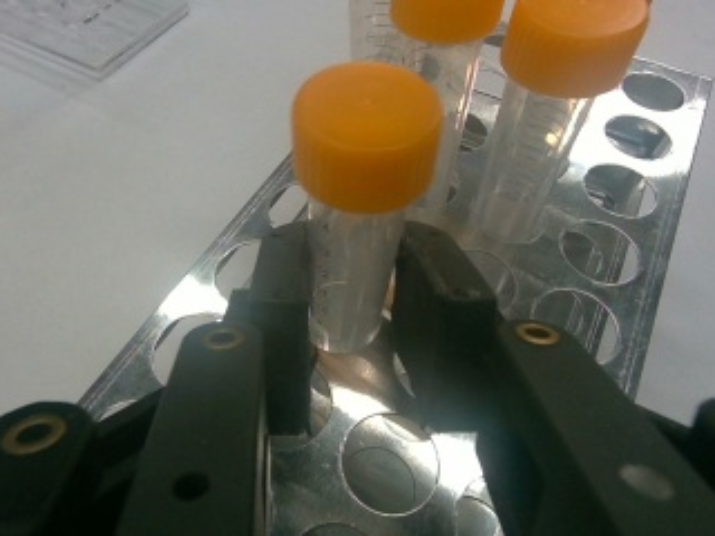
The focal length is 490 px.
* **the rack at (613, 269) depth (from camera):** 12cm
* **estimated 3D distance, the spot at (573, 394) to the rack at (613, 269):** 7cm
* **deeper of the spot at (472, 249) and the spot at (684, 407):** the spot at (684, 407)
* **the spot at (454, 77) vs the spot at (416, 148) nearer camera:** the spot at (416, 148)
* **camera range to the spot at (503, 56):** 9cm
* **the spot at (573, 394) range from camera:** 6cm
